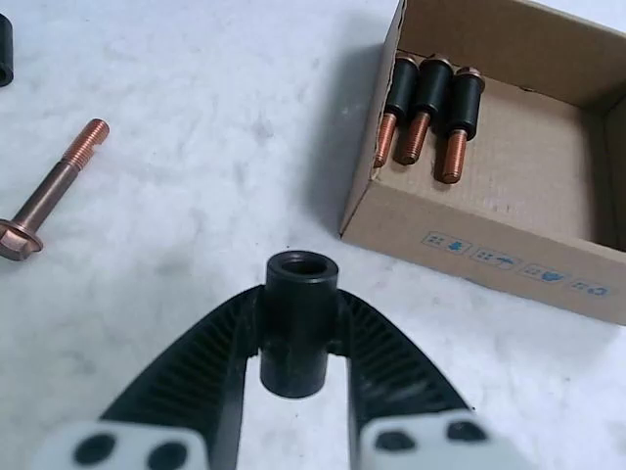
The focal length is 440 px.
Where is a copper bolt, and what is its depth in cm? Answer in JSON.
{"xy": [457, 141], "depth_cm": 23.2}
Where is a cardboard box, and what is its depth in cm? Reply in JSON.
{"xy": [559, 162], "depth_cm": 25.7}
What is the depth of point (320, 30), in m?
0.28
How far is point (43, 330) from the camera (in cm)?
17.0
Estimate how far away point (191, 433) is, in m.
0.08
